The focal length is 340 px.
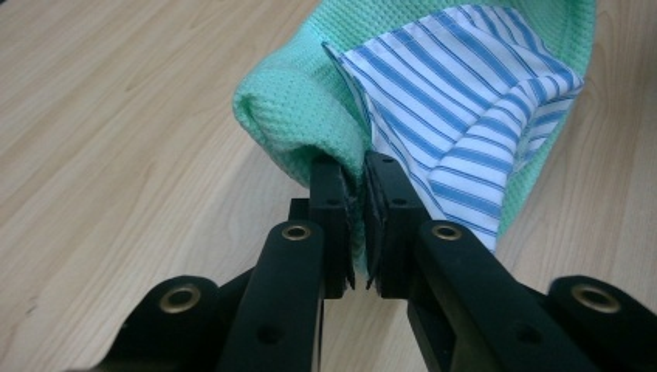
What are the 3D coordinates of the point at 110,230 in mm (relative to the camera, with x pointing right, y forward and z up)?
(-134, 206, -27)

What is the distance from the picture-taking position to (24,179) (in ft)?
0.741

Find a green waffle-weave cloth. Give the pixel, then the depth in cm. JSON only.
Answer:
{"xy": [310, 99], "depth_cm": 9.8}

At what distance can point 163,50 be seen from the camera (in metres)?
0.273

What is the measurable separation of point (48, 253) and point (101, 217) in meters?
0.035

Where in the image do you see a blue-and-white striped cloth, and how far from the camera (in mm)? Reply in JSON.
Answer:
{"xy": [465, 86], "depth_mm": 131}

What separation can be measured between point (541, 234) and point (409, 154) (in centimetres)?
12.4

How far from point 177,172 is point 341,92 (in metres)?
0.145

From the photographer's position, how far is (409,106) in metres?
0.128

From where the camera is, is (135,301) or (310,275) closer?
(310,275)

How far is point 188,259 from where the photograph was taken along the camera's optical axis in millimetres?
195

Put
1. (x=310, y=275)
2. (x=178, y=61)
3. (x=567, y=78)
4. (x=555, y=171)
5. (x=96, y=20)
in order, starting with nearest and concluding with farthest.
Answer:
(x=310, y=275)
(x=567, y=78)
(x=555, y=171)
(x=178, y=61)
(x=96, y=20)

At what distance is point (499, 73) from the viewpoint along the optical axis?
0.435ft

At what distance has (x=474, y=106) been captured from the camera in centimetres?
12.8

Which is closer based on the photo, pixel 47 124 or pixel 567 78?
pixel 567 78

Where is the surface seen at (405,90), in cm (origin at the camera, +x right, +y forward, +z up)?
(3.0, 13.0, 3.7)

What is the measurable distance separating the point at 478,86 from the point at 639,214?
0.477ft

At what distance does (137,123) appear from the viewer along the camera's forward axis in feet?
0.791

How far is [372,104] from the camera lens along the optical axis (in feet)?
0.401
